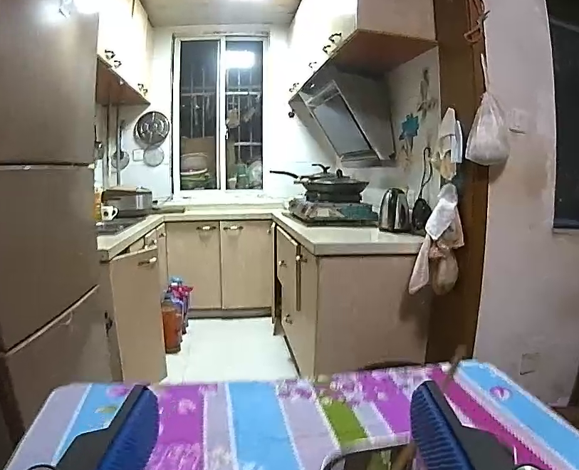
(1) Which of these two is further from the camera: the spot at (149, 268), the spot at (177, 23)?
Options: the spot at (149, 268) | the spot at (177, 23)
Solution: the spot at (177, 23)
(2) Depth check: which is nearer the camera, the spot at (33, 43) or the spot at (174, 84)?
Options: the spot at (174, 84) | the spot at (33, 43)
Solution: the spot at (33, 43)
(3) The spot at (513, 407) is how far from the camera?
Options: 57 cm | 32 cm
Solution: 57 cm
